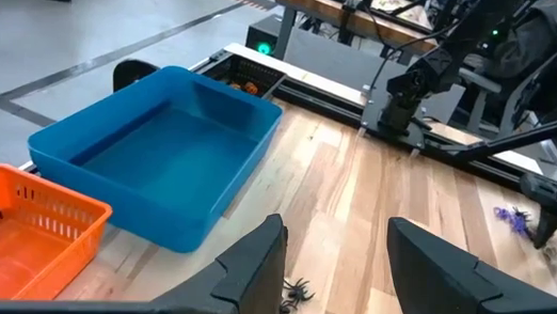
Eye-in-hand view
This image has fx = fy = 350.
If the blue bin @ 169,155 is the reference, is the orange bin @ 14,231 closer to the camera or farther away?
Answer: closer
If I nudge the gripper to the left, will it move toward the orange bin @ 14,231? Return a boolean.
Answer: true
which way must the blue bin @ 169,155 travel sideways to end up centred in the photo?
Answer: right
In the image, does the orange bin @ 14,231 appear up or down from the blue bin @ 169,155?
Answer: down
